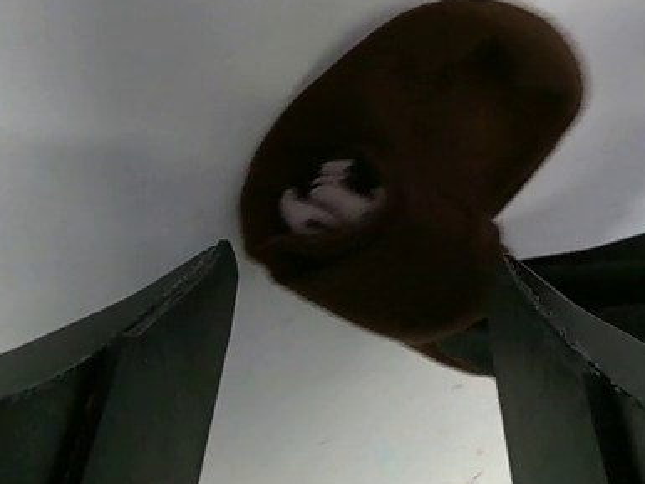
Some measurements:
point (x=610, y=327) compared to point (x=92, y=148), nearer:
Point (x=610, y=327).
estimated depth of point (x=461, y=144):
180 mm.
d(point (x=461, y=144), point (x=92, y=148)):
95 mm.
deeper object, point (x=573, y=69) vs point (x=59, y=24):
Point (x=573, y=69).
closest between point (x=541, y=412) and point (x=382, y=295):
Point (x=541, y=412).
